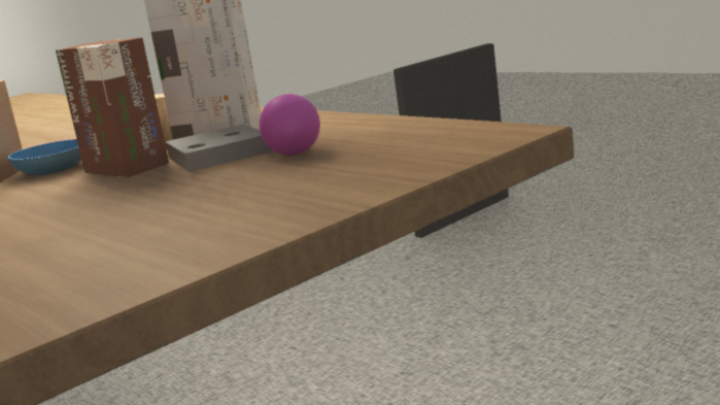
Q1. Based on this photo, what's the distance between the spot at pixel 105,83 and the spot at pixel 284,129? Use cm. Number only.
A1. 17.2

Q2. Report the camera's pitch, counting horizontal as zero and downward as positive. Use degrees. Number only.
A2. 17

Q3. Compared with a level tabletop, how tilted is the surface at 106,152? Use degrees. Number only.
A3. 90

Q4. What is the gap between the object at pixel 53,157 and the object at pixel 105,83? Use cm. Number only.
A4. 2.0

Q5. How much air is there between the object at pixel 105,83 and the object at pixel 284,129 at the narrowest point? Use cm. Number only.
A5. 10.5

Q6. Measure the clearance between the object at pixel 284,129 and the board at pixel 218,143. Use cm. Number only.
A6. 0.7

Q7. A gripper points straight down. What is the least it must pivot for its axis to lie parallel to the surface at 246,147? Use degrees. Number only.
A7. 0

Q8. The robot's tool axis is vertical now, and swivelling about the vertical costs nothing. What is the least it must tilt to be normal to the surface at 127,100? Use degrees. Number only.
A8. 90

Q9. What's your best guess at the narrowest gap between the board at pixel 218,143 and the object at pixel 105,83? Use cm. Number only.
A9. 0.5

